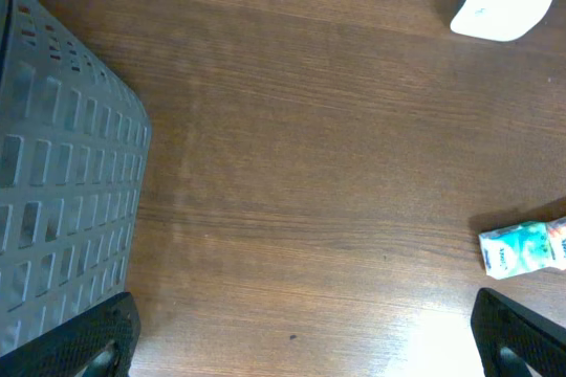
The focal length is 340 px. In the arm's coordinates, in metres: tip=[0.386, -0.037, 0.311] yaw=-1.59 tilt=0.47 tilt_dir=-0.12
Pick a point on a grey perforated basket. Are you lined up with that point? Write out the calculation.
Grey perforated basket: at (61, 130)
Going straight down, the gripper lands at: (294, 219)
Error right in the image ≈ -0.150 m
Error up in the image ≈ 0.070 m
Image right, in the arm's axes = (cos(yaw), sin(yaw)) = (cos(-1.59), sin(-1.59)) = (-0.019, -1.000)
Image up, in the arm's axes = (-sin(yaw), cos(yaw)) = (1.000, -0.019)
Move = error right * image right + error up * image up = -0.150 * (-0.019, -1.000) + 0.070 * (1.000, -0.019) = (0.073, 0.149) m
Target = tip + move = (0.386, -0.037) + (0.073, 0.149) = (0.459, 0.112) m
Length of the move = sqrt(0.073^2 + 0.149^2) = 0.166 m
Lined up (within 0.02 m)? 0.166 >= 0.02, so no
